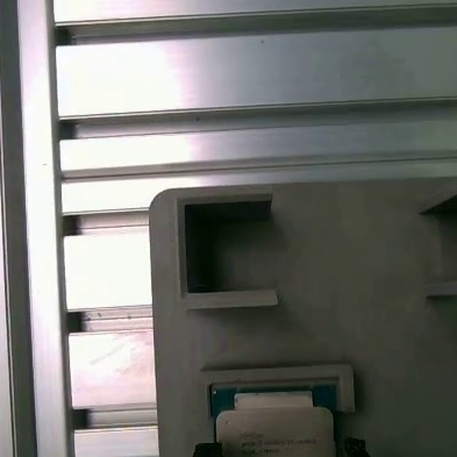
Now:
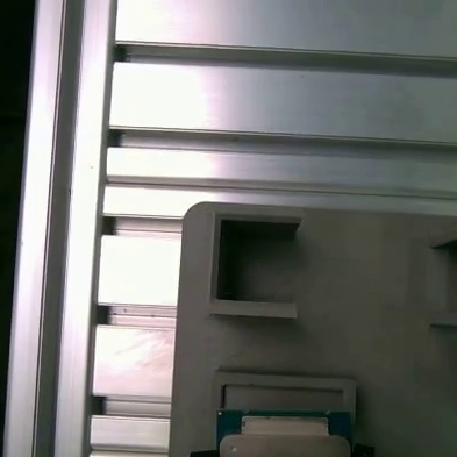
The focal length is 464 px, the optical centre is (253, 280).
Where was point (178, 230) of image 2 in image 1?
[146, 223]
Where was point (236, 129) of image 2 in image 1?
[197, 107]
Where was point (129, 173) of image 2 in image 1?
[86, 167]
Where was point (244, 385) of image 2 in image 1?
[232, 382]
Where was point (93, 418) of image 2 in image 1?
[76, 433]
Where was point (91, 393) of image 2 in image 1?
[71, 407]
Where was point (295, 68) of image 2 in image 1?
[255, 33]
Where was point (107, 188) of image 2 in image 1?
[64, 185]
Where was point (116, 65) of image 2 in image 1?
[59, 50]
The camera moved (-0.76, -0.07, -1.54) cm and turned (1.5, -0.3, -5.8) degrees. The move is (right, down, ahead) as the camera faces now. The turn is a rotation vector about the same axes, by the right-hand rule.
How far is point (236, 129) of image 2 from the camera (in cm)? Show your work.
Match in image 1: (197, 107)
Lens distortion: small
With the camera's turn undone = (197, 107) rotated by (-1.5, 0.3, 5.8) degrees = (217, 116)
Shift in x = 217 − 236 = -19 px
Pixels from centre = 217 − 253 = -36 px
Depth = (focal length × move right − pixels from centre × move ahead) / shift = (464 × (-0.76) − (-36) × (-1.54)) / (-19) = (-352.64 − 55.44) / (-19) = -408.08 / (-19) = 21.5 cm
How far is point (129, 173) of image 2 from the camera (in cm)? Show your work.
Match in image 1: (86, 167)
Lens distortion: small
With the camera's turn undone = (86, 167) rotated by (-1.5, 0.3, 5.8) degrees = (101, 164)
Shift in x = 101 − 129 = -28 px
Pixels from centre = 101 − 253 = -152 px
Depth = (focal length × move right − pixels from centre × move ahead) / shift = (464 × (-0.76) − (-152) × (-1.54)) / (-28) = (-352.64 − 234.08) / (-28) = -586.72 / (-28) = 21.0 cm
